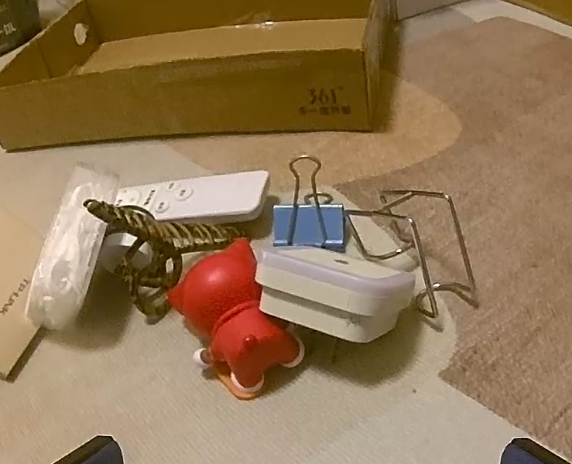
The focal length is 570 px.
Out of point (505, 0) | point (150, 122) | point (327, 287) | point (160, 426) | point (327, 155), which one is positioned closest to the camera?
point (327, 287)

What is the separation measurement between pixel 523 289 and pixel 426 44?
0.30 meters

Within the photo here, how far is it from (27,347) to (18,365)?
0.041ft

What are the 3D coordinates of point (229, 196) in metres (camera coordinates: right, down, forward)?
(-0.034, -0.022, 0.353)

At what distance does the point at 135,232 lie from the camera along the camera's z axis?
290mm

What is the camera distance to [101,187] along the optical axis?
328mm

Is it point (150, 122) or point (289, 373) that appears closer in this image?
point (289, 373)

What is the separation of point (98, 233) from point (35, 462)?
0.414 feet

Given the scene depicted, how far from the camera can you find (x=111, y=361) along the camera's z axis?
0.983 ft

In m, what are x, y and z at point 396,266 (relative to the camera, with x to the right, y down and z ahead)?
(0.061, 0.019, 0.317)

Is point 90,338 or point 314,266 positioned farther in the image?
point 90,338

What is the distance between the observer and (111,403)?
0.28m

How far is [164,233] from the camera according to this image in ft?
1.01

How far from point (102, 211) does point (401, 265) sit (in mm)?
162

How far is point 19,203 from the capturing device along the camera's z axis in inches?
16.89

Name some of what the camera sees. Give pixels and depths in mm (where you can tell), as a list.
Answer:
- blue binder clip [309, 224]: 334 mm
- bent wire holder [426, 240]

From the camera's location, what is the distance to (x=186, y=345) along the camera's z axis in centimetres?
29.9

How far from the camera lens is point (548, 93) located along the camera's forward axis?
16.71 inches
